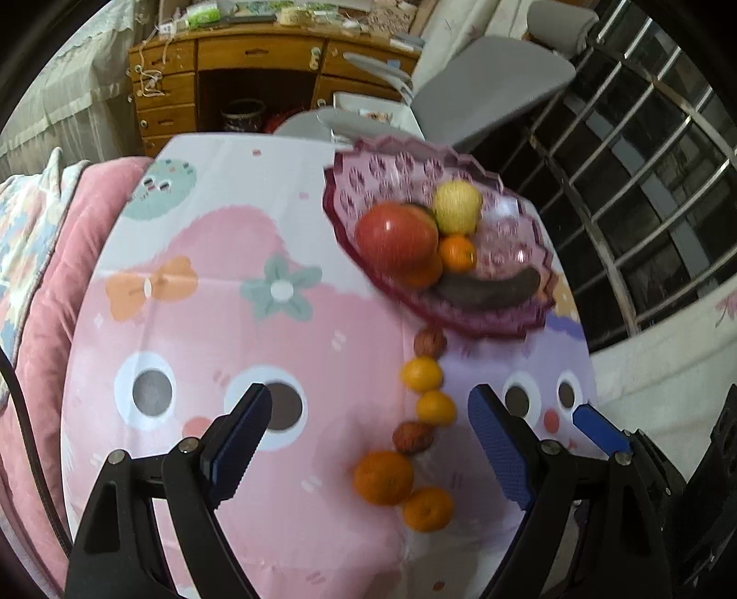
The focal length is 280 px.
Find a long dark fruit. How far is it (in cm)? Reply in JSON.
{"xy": [484, 287], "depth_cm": 25.2}
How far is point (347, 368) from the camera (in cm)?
24.0
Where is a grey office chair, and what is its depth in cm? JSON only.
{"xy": [484, 92], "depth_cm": 44.8}
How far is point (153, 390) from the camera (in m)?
0.182
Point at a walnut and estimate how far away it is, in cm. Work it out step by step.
Location: (429, 342)
Edge pixels: (413, 340), (446, 345)
Size in pixels = sqrt((446 - 413)**2 + (345 - 340)**2) = 33 px
True size ~ 3.0 cm
Distance = focal length * true size / size in pixels = 280 * 3.0 / 33 = 25.5 cm
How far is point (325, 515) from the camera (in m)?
0.181
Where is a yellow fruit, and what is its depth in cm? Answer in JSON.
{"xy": [457, 206], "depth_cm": 28.3}
